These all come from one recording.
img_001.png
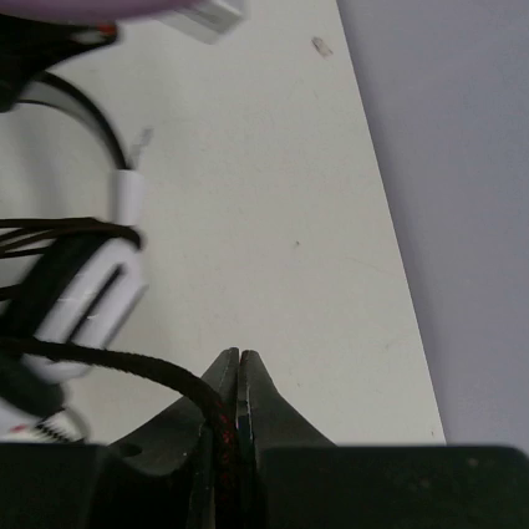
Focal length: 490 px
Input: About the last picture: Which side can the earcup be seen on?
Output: left
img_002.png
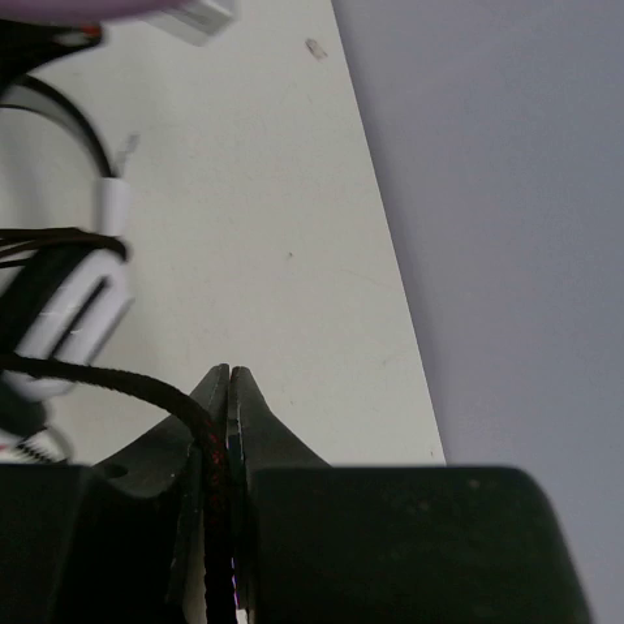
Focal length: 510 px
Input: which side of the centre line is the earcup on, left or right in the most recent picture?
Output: left
